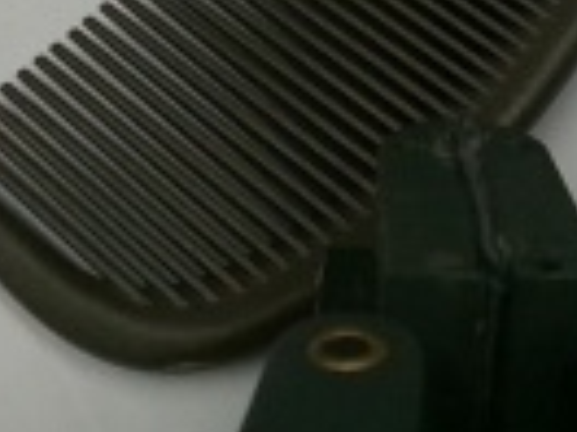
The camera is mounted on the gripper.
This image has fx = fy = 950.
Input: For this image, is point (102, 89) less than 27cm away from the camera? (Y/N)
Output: Y
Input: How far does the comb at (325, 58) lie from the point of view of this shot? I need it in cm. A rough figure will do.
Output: 12cm
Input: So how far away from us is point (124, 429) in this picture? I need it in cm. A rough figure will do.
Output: 11cm
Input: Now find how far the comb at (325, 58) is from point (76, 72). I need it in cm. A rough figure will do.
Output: 3cm
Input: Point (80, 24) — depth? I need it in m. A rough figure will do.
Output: 0.13m
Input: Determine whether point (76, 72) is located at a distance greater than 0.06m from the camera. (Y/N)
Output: Y
